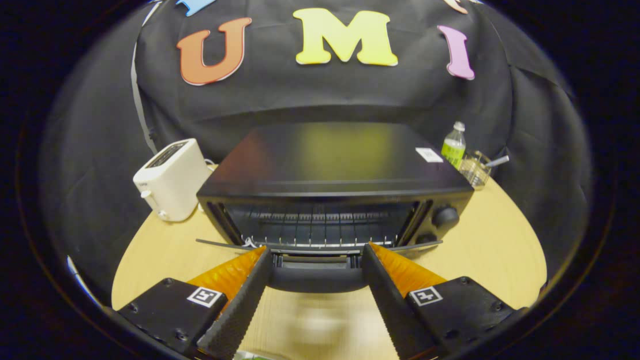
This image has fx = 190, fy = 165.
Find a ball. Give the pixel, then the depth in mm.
I don't see a ball.
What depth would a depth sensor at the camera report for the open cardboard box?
I'd need a view that shows the open cardboard box, and this one doesn't.
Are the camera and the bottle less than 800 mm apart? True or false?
True
